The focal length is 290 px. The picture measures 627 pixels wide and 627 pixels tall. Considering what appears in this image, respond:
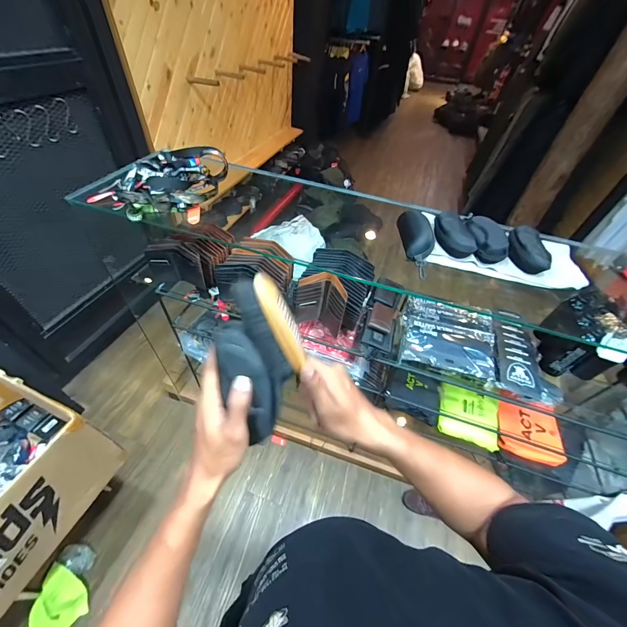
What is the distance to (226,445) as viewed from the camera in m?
0.308

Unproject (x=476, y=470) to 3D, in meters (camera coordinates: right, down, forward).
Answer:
(0.232, 0.223, 0.409)

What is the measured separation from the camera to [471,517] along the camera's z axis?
0.373 metres

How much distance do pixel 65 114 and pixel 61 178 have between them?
250 mm

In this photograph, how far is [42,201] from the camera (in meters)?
1.176

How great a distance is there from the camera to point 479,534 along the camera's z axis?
0.369 metres

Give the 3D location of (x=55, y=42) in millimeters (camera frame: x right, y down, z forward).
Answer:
(-953, -1001, 1065)

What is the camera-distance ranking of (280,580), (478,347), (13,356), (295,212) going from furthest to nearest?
(295,212)
(13,356)
(478,347)
(280,580)

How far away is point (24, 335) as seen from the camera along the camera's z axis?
125.6 centimetres

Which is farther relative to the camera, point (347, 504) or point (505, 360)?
point (347, 504)

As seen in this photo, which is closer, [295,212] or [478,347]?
[478,347]

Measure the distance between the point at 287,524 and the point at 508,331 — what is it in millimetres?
1185

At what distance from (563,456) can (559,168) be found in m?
2.065

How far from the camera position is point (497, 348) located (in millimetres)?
868

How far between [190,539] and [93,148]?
63.72 inches

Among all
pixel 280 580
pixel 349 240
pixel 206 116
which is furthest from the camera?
pixel 349 240

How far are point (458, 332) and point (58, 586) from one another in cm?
163.1

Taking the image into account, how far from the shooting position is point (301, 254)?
211.6 cm

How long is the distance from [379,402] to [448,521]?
646mm

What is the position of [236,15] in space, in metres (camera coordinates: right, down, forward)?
(-0.498, -1.927, 1.861)

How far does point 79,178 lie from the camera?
1.261 m

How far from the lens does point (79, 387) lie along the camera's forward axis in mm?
1504

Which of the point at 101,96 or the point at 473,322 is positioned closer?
the point at 473,322
